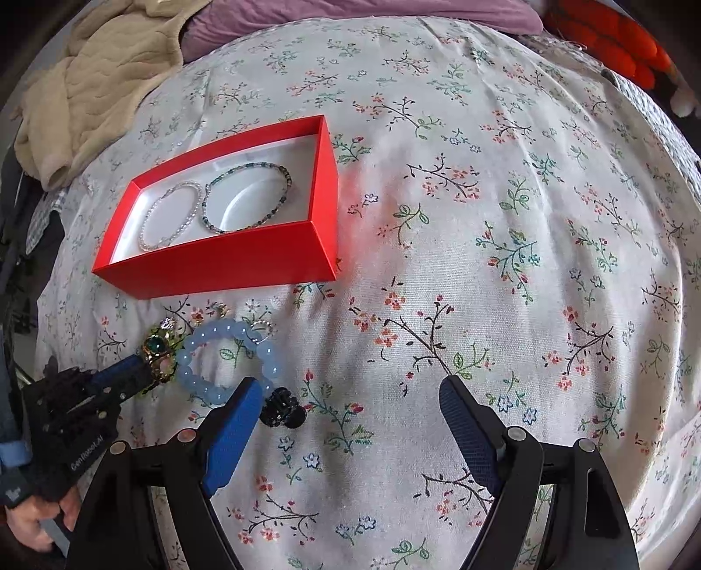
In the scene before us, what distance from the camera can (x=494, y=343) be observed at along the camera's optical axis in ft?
0.446

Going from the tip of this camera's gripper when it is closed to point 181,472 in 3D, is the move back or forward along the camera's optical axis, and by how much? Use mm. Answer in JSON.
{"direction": "back", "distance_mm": 76}

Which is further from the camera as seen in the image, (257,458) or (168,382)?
(168,382)

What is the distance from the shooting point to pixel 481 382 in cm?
13.0

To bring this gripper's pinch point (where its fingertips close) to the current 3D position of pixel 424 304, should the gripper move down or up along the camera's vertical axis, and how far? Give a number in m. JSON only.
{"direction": "up", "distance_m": 0.039}

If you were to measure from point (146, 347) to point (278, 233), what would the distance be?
140mm

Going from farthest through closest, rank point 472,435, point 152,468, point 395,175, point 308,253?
point 395,175 → point 308,253 → point 472,435 → point 152,468

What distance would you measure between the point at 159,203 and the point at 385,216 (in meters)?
0.178

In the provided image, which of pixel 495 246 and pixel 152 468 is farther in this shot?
pixel 495 246

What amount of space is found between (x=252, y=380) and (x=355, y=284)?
79 millimetres

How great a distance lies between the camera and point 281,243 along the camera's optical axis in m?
0.123

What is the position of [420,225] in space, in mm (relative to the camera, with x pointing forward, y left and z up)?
(159, -43, 51)

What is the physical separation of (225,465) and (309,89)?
33.7 centimetres

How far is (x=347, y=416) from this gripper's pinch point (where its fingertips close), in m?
0.023

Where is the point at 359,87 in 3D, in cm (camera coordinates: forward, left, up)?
(21.4, -0.8, 23.3)

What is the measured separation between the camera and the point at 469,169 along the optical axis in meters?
0.171

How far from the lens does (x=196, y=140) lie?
22.8cm

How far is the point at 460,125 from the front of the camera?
0.610 feet

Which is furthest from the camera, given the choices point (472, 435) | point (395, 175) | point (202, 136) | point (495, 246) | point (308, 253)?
point (202, 136)

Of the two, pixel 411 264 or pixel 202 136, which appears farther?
pixel 202 136

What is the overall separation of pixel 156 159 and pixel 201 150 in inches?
6.63

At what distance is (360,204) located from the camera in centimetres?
17.5

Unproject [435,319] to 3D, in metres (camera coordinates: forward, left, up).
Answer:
(0.145, -0.046, -0.006)

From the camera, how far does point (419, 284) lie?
149mm

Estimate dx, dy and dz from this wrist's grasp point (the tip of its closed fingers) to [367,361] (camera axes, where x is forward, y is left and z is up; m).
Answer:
(0.013, -0.008, 0.008)

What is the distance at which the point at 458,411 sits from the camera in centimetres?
9.0

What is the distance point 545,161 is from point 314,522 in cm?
32.1
